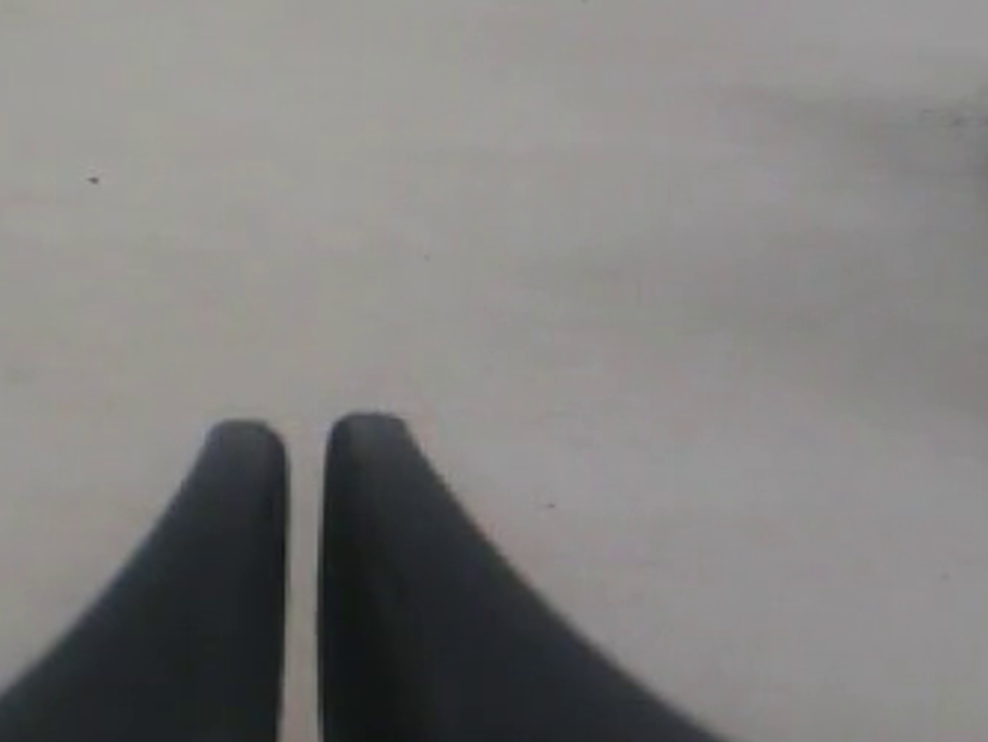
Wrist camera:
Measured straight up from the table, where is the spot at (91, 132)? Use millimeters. 0 mm
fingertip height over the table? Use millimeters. 175 mm
